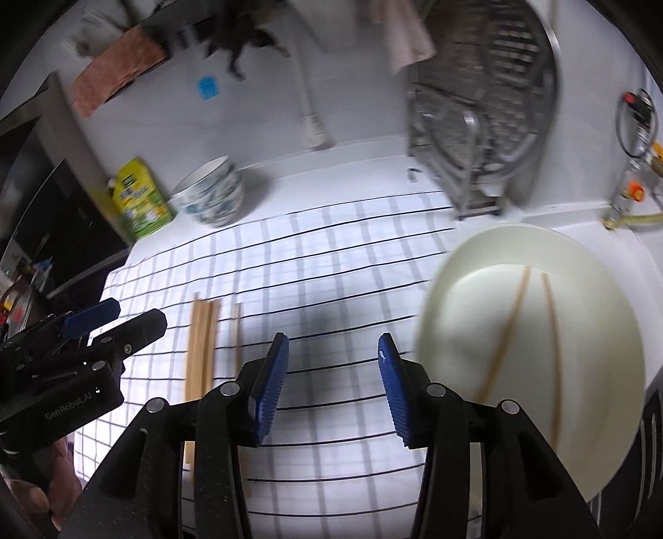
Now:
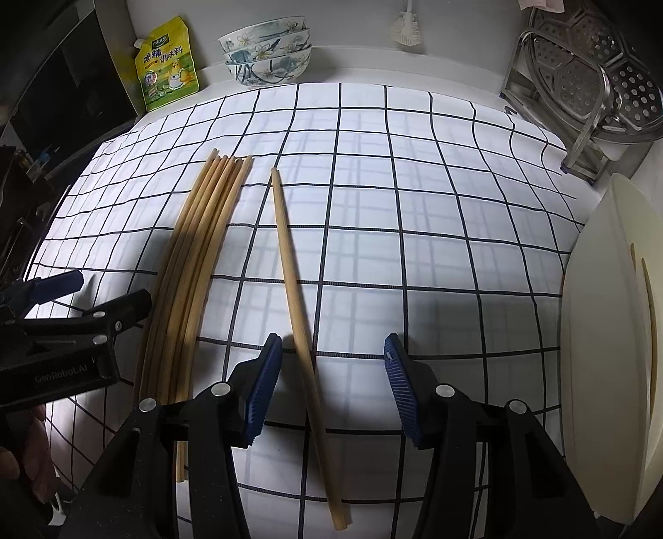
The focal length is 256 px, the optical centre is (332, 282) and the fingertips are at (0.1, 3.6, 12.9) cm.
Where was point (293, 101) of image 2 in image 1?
[236, 242]
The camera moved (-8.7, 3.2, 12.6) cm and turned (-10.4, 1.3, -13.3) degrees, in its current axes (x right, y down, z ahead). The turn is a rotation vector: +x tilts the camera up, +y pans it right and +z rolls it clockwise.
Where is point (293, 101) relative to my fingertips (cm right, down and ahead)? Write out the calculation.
Same point in image 1: (236, 242)
Lens distortion: too large to triangulate
Depth by eye ≈ 21.8 cm
Right of the camera ≈ -4.1 cm
Down from the camera ≈ -19.1 cm
Offset = (right, down, depth) - fingertips = (-4.1, -19.1, 21.8) - (0.1, 3.6, 12.9) = (-4.2, -22.7, 8.9) cm
Between the fingers? no
